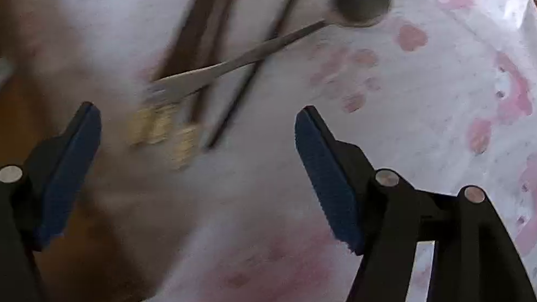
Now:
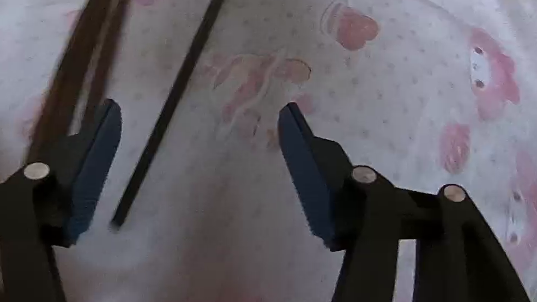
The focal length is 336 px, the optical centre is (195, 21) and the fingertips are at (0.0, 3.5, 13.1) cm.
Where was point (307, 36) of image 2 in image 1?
[375, 35]
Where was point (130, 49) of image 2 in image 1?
[239, 24]
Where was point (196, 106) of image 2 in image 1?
[289, 71]
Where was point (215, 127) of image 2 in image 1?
[305, 88]
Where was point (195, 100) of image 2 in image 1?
[289, 67]
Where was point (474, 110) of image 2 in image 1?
[495, 112]
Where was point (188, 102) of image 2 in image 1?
[281, 68]
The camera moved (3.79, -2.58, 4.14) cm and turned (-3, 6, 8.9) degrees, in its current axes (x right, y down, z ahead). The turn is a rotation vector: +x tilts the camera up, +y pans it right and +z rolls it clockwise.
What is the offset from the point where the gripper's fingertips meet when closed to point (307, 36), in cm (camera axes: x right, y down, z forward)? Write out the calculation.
Match in image 1: (375, 35)
Lens distortion: large, but it mostly cancels out here
With the camera's turn undone = (375, 35) rotated by (3, -6, -8.9) degrees = (331, -7)
Shift in y = -7 - 36 = -43 px
Pixels from centre = -7 - 21 = -28 px
Depth = (focal length · move down - pixels from centre · move ahead) / shift = (336 · (-2.58) - (-28) · 4.14) / (-43) = (-866.88 - (-115.92)) / (-43) = -750.96 / (-43) = 17.5 cm
Right of the camera ≈ 6.1 cm
Down from the camera ≈ 0.8 cm
From the fingertips = (right, down, depth) - fingertips = (6.1, 0.8, 17.5) - (0.0, 3.5, 13.1) = (6.1, -2.7, 4.4) cm
Would the fingertips close on that exact spot? no
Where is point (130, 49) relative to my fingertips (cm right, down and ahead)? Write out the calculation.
Match in image 1: (239, 24)
Lens distortion: small
With the camera's turn undone = (239, 24) rotated by (3, -6, -8.9) degrees = (202, 2)
Shift in x = 202 - 130 = 72 px
Pixels from centre = 202 - 195 = 7 px
Depth = (focal length · move right - pixels from centre · move ahead) / shift = (336 · 3.79 - 7 · 4.14) / 72 = (1273.44 - 28.98) / 72 = 1244.46 / 72 = 17.3 cm
Right of the camera = (x - centre x) · depth / focal length = (130 - 195) · 17.3 / 336 = -3.3 cm
Down from the camera = (y - centre y) · depth / focal length = (49 - 21) · 17.3 / 336 = 1.4 cm
From the fingertips = (right, down, depth) - fingertips = (-3.3, 1.4, 17.3) - (0.0, 3.5, 13.1) = (-3.3, -2.1, 4.2) cm
Would the fingertips close on that exact spot? no
